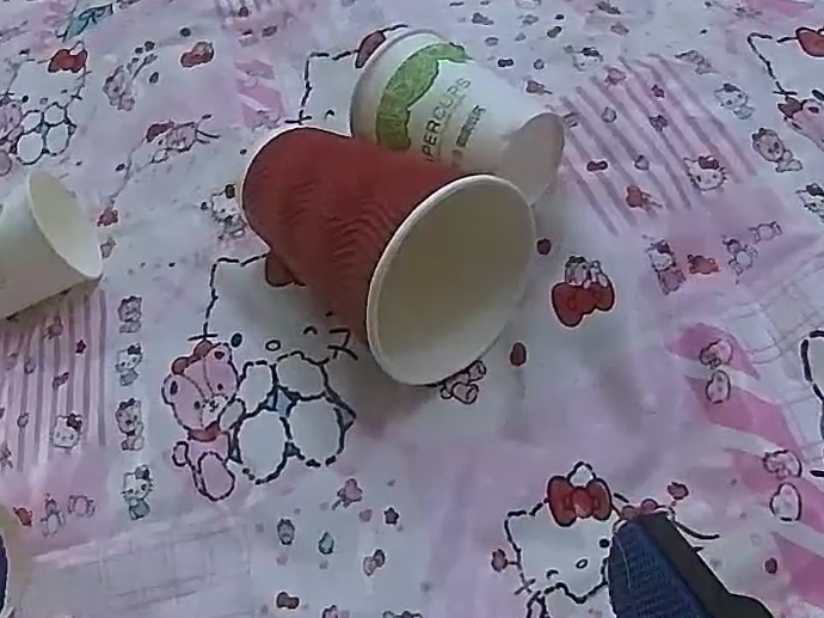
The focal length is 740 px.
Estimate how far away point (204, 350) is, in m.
0.355
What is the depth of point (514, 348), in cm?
29.8
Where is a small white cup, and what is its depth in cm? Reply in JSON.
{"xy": [425, 97], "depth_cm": 31.1}
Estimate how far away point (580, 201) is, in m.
0.311
